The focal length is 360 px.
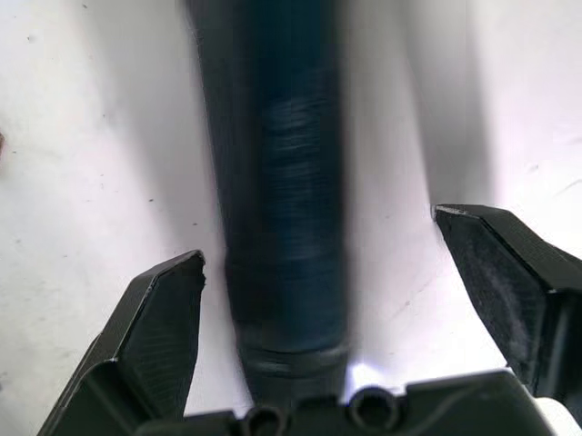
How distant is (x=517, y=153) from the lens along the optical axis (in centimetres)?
9.3

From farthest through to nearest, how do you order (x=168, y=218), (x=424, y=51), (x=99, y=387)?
(x=168, y=218)
(x=424, y=51)
(x=99, y=387)

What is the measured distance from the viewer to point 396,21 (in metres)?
0.09

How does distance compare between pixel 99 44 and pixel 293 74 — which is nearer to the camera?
pixel 293 74

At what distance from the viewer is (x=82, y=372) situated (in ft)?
0.20

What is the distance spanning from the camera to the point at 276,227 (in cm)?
8.4

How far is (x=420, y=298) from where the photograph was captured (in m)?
0.11

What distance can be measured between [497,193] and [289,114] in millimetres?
63

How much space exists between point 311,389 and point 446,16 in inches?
4.02

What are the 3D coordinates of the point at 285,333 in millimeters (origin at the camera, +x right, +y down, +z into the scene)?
(-2, 32, 94)

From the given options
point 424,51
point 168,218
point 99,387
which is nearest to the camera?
point 99,387

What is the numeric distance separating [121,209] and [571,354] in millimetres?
128

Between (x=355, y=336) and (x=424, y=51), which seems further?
(x=355, y=336)

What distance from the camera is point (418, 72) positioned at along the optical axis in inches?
3.59

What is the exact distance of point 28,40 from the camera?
0.365ft

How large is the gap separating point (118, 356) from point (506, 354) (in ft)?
0.25

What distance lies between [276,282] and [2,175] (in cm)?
11.9

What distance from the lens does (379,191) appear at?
0.10 m

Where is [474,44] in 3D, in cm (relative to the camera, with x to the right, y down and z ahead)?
(4.6, -4.2, 8.7)

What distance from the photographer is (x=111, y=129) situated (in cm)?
11.4

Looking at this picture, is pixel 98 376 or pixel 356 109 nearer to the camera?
pixel 98 376

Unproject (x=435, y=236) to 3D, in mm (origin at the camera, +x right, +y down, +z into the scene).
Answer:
(42, 6, 104)

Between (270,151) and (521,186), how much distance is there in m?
0.07
